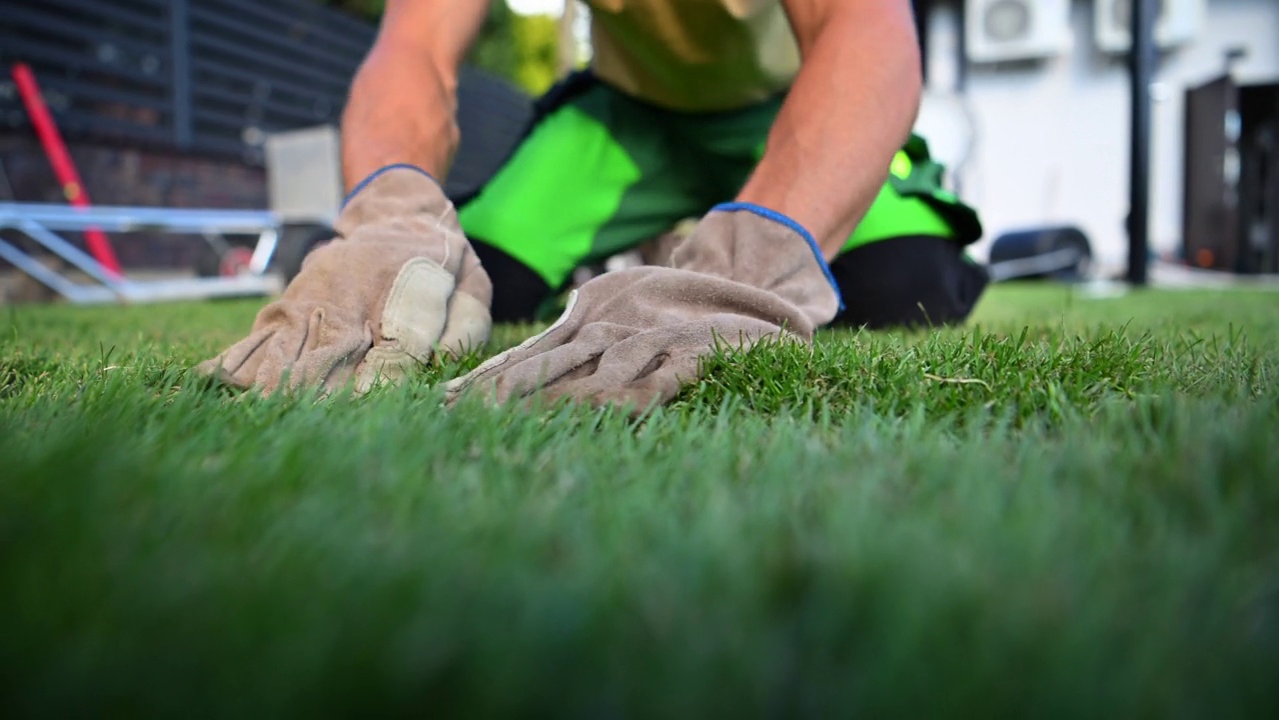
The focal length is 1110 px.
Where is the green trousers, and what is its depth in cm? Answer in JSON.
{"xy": [658, 181], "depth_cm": 115.1}
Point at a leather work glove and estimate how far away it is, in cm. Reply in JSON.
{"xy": [671, 314], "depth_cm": 65.2}
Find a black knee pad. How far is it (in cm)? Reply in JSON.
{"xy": [907, 283], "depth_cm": 98.5}
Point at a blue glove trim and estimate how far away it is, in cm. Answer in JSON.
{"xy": [790, 226], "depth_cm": 70.8}
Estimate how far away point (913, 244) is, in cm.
100.5
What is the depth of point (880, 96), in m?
0.75
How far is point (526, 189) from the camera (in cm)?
112.2
